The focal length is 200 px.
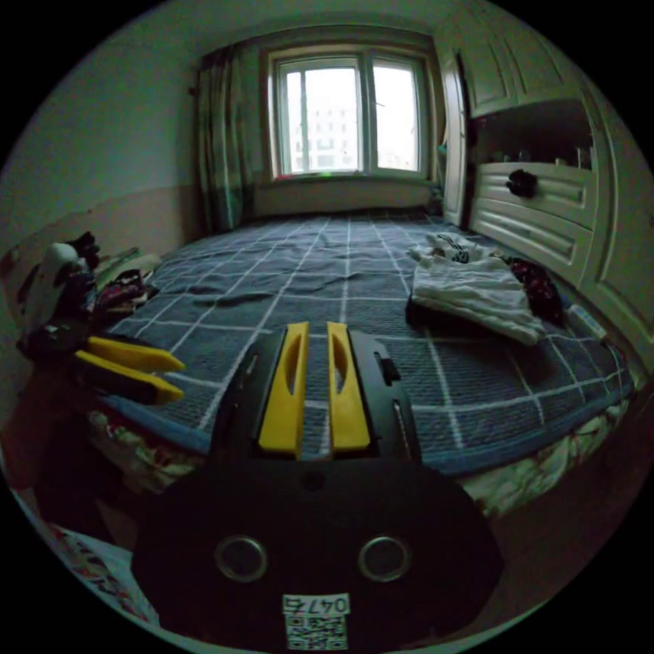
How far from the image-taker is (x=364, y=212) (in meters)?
2.303

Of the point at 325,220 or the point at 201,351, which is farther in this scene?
the point at 325,220

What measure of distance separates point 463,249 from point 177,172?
285.4cm

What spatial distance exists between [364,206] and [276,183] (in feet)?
3.903

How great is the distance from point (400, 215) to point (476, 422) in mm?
2514

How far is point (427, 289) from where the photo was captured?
0.557 m

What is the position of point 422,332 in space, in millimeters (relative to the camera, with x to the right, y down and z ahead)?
(271, 15, 532)

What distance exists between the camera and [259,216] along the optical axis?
242.9 centimetres

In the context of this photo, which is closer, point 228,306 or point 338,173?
point 228,306

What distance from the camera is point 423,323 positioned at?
55.9cm

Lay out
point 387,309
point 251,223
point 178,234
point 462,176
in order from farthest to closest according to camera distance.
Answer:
point 251,223
point 178,234
point 462,176
point 387,309

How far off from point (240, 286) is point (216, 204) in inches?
77.49

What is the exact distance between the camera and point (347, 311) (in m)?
0.634

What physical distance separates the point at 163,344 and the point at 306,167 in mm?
2909

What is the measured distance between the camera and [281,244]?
1.321 meters

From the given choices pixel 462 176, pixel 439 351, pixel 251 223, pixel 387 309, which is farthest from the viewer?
pixel 251 223

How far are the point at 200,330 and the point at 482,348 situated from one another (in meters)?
0.839

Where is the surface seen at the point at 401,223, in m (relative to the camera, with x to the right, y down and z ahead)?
(0.786, -1.092, 1.884)

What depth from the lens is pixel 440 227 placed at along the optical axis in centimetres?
168.4

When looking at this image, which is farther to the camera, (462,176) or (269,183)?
(269,183)

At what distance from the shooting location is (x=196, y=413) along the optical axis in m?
0.337

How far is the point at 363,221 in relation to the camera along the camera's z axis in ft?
6.580

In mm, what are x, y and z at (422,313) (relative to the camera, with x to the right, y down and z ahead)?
(283, -42, 556)
